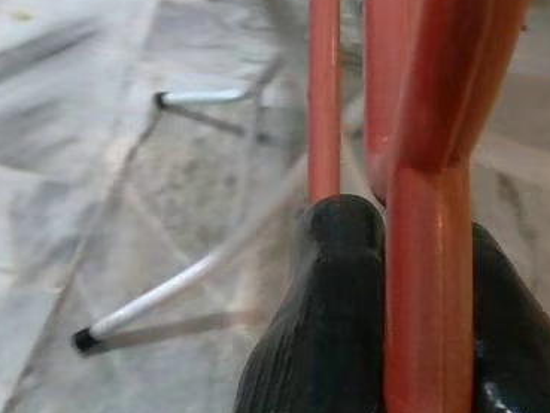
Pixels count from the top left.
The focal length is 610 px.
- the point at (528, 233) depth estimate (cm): 101
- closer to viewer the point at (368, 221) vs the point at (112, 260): point at (368, 221)
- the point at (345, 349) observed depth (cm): 6
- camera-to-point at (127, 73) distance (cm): 121
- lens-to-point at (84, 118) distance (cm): 112
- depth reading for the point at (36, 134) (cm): 108
